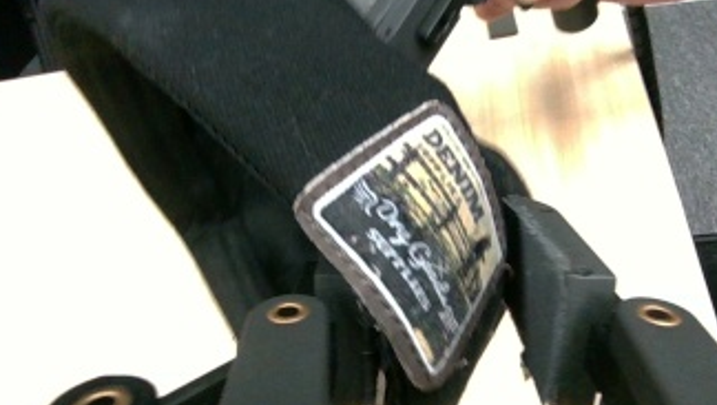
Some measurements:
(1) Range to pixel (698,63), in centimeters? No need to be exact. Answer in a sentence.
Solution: From the viewpoint of this photo, pixel (698,63) is 102 centimeters away.
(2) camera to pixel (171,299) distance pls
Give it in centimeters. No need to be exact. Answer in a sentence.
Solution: From the lens, pixel (171,299) is about 31 centimeters away.
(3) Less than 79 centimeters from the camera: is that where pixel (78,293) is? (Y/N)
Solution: Y
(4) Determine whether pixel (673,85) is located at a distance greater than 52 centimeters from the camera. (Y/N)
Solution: Y
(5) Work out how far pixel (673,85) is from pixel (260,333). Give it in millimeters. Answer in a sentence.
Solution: distance from pixel (673,85) to pixel (260,333) is roughly 1217 millimeters
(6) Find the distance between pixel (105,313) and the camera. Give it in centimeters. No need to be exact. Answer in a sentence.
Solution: The distance from the camera to pixel (105,313) is 32 centimeters.
